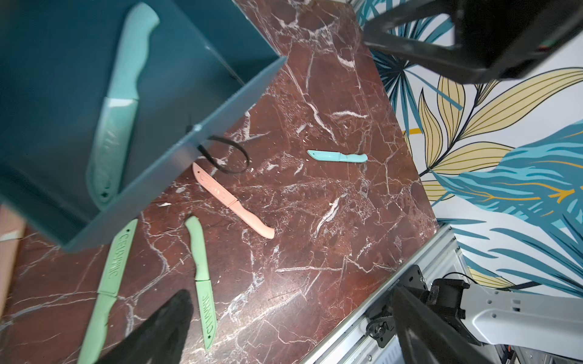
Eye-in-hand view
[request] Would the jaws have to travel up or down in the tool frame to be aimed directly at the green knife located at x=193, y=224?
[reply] Down.
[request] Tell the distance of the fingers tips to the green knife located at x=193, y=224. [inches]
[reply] Approx. 9.7 inches.
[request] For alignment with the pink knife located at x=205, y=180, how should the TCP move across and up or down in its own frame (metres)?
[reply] Left 0.135 metres and down 0.056 metres.
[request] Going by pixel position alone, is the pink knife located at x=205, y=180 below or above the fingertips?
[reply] Above.
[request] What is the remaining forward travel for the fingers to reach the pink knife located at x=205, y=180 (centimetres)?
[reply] Approx. 22.6 centimetres.
